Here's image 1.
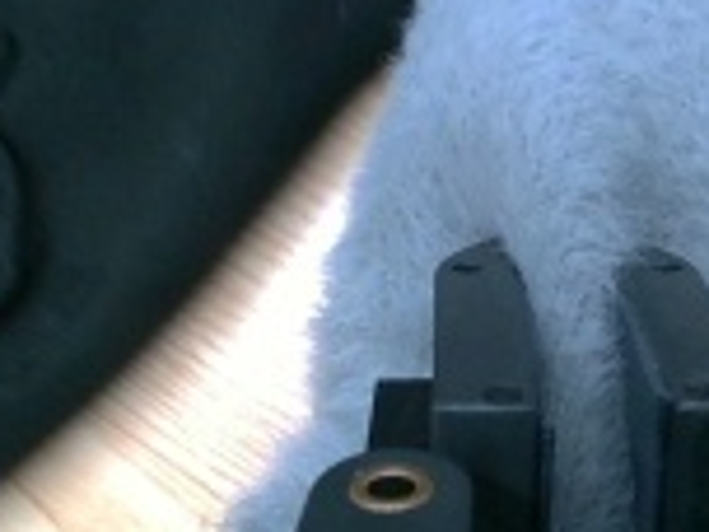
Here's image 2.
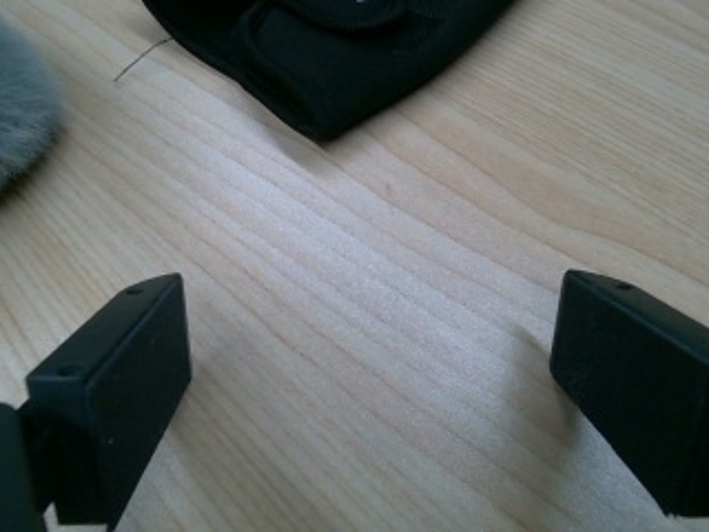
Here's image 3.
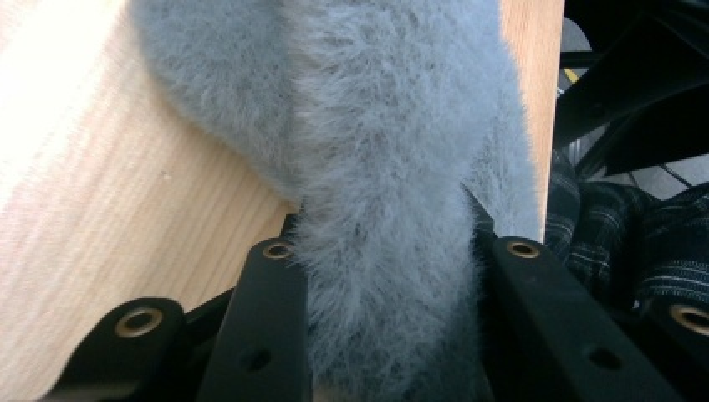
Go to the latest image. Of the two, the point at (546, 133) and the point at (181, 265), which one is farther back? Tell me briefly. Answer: The point at (546, 133) is more distant.
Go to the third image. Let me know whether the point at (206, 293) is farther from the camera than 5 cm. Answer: Yes.
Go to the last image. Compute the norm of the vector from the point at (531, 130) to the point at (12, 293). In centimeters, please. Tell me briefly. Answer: 21.5 cm
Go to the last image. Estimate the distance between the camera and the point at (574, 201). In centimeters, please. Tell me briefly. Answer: It's roughly 32.2 cm from the lens.
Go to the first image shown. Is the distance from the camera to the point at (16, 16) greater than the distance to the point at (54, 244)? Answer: Yes.
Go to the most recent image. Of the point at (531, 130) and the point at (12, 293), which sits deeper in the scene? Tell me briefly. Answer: My answer is the point at (531, 130).
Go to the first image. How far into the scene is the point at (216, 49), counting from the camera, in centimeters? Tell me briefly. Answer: The camera is 17.7 cm from the point at (216, 49).
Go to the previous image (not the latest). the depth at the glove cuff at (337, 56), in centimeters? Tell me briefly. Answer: Depth: 13.3 cm.
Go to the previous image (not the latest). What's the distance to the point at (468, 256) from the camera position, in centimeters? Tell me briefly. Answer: 11.8 cm.
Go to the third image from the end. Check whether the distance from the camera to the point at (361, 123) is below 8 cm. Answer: No.
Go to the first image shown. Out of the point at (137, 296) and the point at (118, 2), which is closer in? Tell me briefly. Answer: Pretty sure it's the point at (137, 296).
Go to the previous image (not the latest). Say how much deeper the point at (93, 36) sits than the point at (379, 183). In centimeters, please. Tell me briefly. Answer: 2.5 cm more distance.
